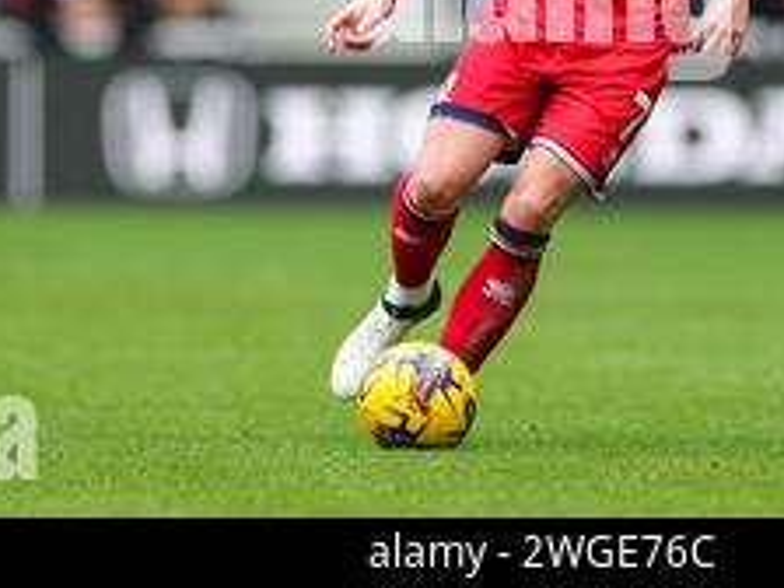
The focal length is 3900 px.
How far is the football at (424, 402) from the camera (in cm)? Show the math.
Endpoints: (358, 398), (477, 398)
Actual size ≈ 33.7 cm
Size in pixels = 477 − 358 = 119 px
Depth = focal length × actual size / size in pixels = 3900 × 33.7 / 119 = 1104.5 cm
